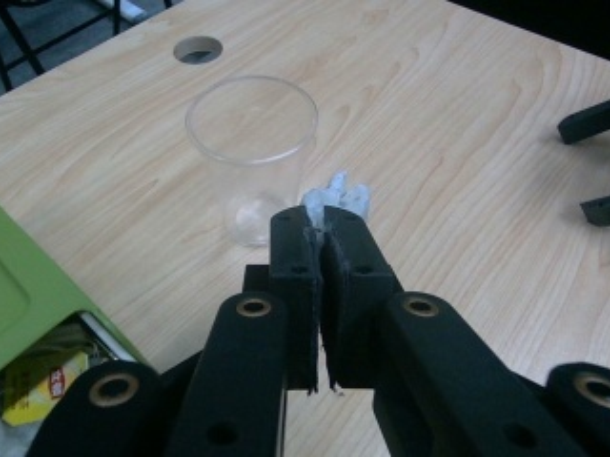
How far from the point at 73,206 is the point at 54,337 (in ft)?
0.482

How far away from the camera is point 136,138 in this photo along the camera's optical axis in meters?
0.338

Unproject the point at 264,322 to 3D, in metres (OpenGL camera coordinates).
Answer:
(-0.007, -0.016, -0.069)

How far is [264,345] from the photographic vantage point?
0.064m

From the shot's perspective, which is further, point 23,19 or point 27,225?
point 23,19

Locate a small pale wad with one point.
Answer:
(336, 198)

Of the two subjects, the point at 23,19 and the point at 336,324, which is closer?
the point at 336,324

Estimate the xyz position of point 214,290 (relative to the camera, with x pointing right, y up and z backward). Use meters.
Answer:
(-0.059, -0.040, -0.264)

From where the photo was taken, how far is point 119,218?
292mm

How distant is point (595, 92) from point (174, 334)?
0.420 metres

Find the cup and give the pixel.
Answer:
(252, 158)

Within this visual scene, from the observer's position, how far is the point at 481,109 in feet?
1.231

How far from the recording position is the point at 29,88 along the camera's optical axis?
1.216 ft

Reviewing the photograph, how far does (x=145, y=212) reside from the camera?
296 mm

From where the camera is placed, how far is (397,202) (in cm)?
31.1

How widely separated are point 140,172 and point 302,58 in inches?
7.88

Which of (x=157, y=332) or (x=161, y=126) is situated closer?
(x=157, y=332)

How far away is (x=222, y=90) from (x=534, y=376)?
242 millimetres

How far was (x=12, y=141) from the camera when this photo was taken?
13.04 inches
